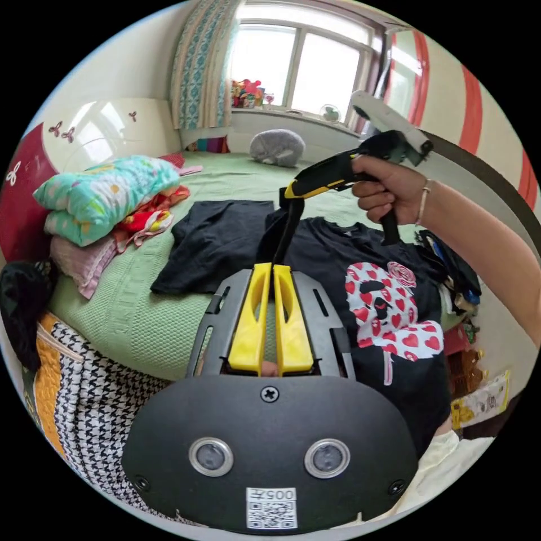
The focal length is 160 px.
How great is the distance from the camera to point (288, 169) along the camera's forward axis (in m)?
1.115

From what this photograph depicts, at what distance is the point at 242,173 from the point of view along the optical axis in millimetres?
846

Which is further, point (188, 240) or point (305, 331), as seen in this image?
point (188, 240)

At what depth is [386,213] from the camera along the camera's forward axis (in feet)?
0.560

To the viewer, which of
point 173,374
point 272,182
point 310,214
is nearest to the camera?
point 173,374

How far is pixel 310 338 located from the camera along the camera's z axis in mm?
73

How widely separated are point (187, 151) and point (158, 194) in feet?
4.435

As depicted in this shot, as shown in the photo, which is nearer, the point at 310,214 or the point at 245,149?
the point at 310,214

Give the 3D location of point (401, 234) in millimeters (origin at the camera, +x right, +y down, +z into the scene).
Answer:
(647, -200, 633)

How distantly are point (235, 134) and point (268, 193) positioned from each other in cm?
123.3

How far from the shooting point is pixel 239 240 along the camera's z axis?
40.1 cm

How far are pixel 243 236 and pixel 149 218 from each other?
1.112 feet

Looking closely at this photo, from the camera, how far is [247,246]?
1.290ft

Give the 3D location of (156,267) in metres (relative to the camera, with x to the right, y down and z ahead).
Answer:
(-0.301, -0.016, 0.342)

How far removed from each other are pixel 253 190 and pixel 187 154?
3.903 ft

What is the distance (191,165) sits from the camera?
929mm

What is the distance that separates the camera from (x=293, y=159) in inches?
44.13

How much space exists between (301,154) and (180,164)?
96.7cm

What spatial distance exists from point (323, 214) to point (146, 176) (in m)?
0.686

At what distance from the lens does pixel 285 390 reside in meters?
0.048

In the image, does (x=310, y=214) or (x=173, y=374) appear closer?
(x=173, y=374)

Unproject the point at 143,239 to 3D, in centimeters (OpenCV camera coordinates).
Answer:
(-40.6, -10.6, 38.9)

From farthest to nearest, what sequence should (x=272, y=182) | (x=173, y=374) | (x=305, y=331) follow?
(x=272, y=182) → (x=173, y=374) → (x=305, y=331)
